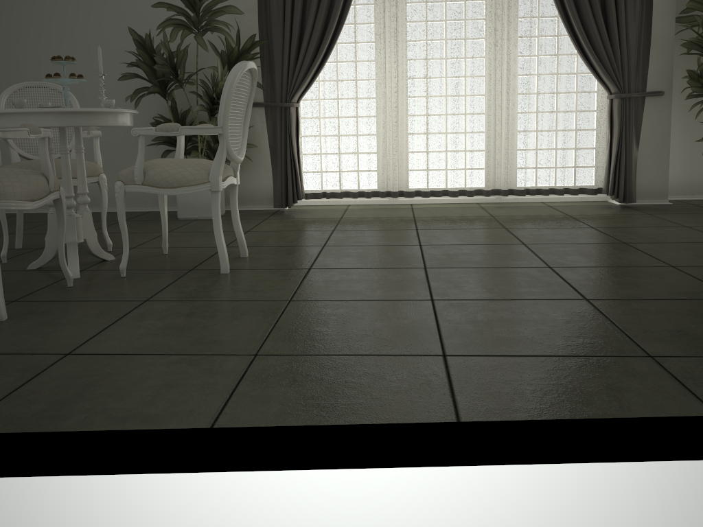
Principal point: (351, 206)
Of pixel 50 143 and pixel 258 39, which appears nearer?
pixel 50 143

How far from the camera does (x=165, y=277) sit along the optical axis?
9.76 feet

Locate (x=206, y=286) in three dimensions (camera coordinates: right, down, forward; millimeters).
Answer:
(-666, 368, 2781)

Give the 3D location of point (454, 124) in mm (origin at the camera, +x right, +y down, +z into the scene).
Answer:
(894, -707, 5245)

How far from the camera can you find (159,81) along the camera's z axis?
4951 mm

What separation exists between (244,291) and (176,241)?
59.1 inches

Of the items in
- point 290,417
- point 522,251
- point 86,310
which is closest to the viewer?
point 290,417

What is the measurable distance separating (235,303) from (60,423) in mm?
1043

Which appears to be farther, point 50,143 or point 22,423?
point 50,143

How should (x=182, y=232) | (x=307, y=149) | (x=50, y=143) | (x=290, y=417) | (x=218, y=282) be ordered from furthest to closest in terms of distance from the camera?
(x=307, y=149) > (x=182, y=232) > (x=50, y=143) > (x=218, y=282) > (x=290, y=417)

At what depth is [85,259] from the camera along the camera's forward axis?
3479 millimetres

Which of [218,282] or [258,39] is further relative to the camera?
[258,39]

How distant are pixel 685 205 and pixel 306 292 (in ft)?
13.0

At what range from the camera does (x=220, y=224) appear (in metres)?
3.04

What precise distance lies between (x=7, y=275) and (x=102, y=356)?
5.02ft

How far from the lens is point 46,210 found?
572 centimetres

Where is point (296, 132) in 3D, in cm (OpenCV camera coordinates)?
(-48, -64, 530)

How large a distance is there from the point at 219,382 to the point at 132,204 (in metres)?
4.33

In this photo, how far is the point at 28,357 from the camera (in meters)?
1.93

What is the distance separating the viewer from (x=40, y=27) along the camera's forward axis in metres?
5.51

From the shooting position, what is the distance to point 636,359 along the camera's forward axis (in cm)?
180

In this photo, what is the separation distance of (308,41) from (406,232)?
1965mm

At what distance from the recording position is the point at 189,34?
4.96 m
